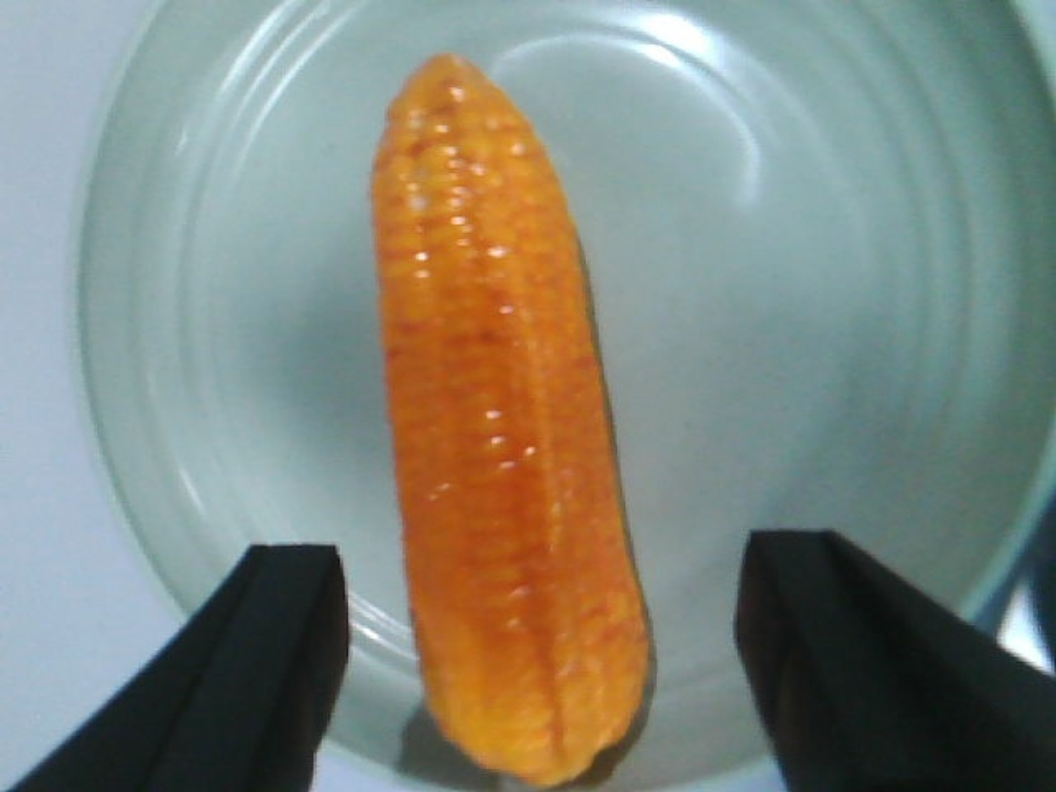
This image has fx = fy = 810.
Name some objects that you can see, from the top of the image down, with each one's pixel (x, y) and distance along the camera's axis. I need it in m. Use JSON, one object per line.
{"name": "pale green plate", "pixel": [819, 236], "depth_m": 0.157}
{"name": "orange corn cob", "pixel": [527, 608], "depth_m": 0.134}

